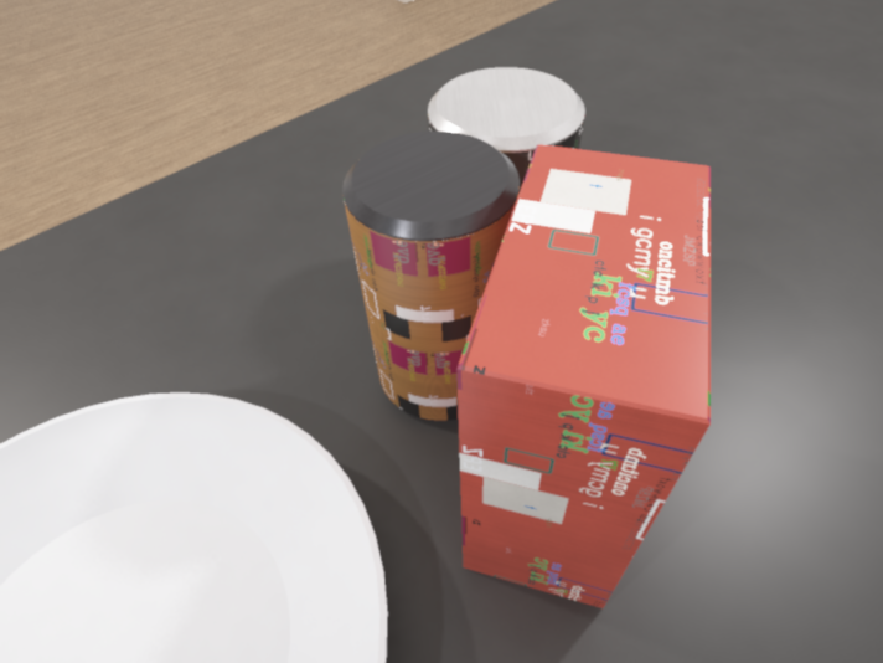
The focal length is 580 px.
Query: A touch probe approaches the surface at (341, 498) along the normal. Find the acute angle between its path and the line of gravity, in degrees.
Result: roughly 44°
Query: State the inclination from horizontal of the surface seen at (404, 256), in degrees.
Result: roughly 90°
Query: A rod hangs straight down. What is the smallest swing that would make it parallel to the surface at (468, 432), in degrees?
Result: roughly 0°
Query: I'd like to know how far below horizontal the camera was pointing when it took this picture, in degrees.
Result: roughly 49°
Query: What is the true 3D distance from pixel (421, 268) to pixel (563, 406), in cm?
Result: roughly 8.8 cm
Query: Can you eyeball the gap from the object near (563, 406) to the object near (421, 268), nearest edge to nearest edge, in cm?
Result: roughly 0.4 cm
